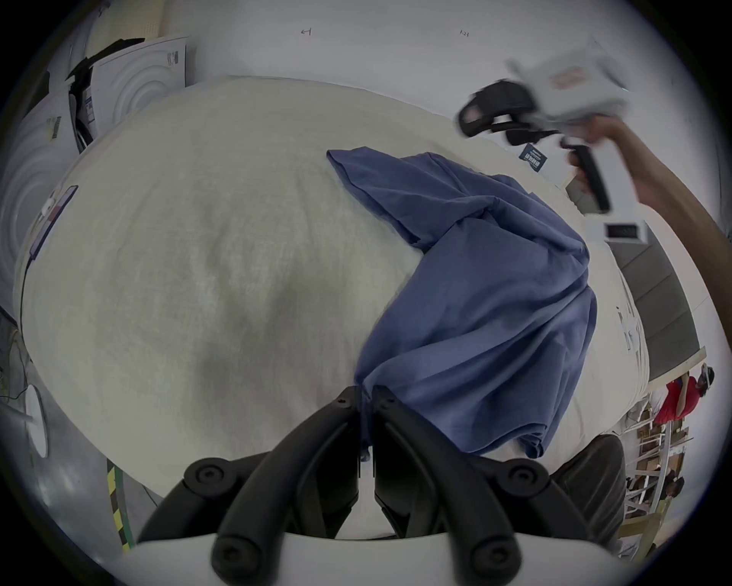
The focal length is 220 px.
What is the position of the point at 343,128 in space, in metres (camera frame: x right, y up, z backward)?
(-0.035, 0.259, -0.275)

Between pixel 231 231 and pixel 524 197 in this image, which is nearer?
pixel 231 231

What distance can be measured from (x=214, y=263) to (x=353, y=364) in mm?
116

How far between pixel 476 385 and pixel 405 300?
0.086m

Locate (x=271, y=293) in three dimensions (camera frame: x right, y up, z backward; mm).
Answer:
(-60, 0, -128)

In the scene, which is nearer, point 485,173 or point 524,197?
point 524,197

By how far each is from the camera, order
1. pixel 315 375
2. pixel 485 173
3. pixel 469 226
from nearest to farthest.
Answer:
pixel 315 375 < pixel 469 226 < pixel 485 173

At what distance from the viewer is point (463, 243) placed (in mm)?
188

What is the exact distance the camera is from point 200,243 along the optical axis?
12.8 centimetres

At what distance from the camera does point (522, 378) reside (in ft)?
0.474

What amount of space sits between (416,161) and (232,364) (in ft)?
1.033

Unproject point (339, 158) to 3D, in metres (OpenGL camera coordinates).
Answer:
(-0.030, 0.156, -0.217)

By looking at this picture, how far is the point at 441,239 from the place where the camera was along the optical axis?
0.188 metres

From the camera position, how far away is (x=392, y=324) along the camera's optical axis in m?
0.144

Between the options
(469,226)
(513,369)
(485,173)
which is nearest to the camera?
(513,369)

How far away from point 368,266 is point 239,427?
0.135 m

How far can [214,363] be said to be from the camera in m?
0.100

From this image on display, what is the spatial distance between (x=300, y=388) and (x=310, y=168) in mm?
205

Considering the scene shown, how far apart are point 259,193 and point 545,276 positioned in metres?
0.301

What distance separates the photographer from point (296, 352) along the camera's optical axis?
11.8 cm

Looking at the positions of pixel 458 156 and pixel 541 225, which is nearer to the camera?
pixel 541 225

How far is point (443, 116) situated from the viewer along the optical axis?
2.216 ft

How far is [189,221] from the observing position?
0.437ft
